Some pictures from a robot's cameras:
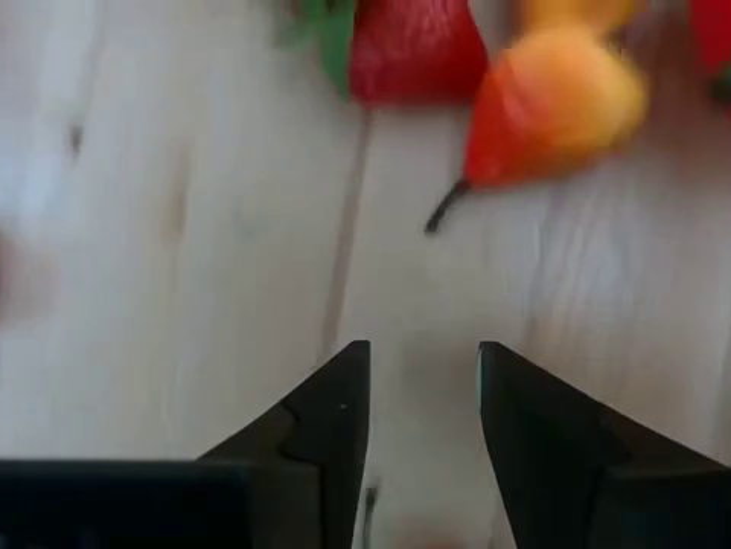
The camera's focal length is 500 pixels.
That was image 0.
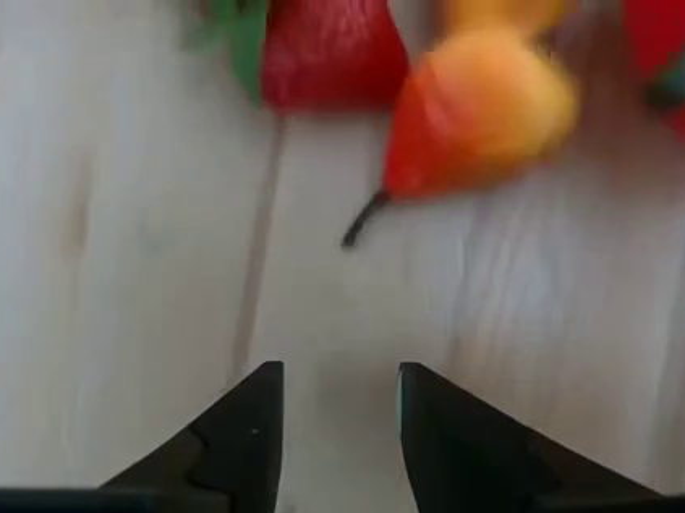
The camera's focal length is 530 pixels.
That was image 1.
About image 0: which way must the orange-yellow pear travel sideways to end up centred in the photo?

left

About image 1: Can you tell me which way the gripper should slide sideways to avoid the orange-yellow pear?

left

